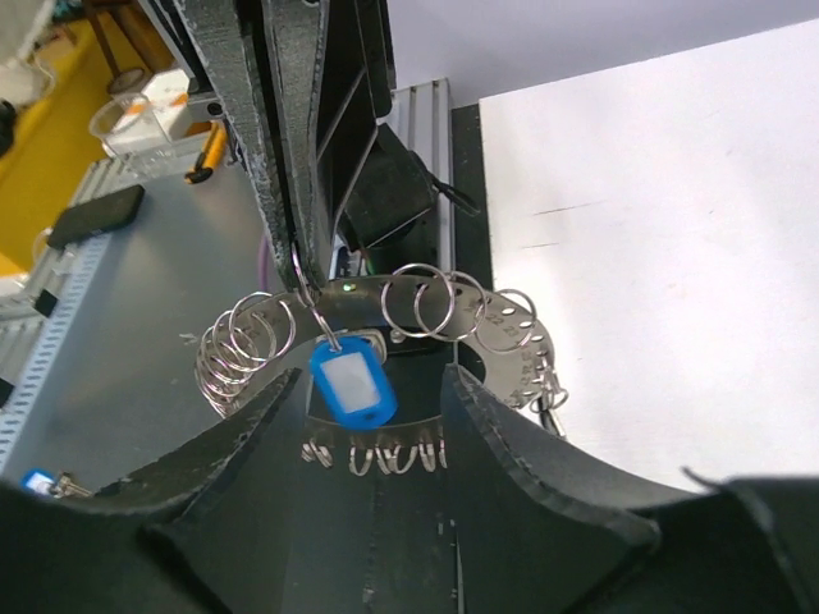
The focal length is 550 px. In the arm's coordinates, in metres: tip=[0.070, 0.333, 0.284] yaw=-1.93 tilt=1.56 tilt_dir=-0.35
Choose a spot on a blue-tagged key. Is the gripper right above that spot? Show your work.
Blue-tagged key: pixel (347, 371)
Where the gripper would land: (500, 592)
Offset right in the picture ≈ -0.018 m
Offset up in the picture ≈ 0.021 m
Picture right, in the arm's axes = (cos(yaw), sin(yaw)) = (cos(-1.93), sin(-1.93)) = (-0.352, -0.936)
Picture up, in the arm's axes = (-sin(yaw), cos(yaw)) = (0.936, -0.352)
Move = offset right × picture right + offset up × picture up = -0.018 × (-0.352, -0.936) + 0.021 × (0.936, -0.352) = (0.026, 0.009) m
Target = tip + move = (0.070, 0.333) + (0.026, 0.009) = (0.096, 0.342) m
Length of the move = √(0.026² + 0.009²) = 0.028 m
Lined up (within 0.02 m)? 0.028 ≥ 0.02, so no
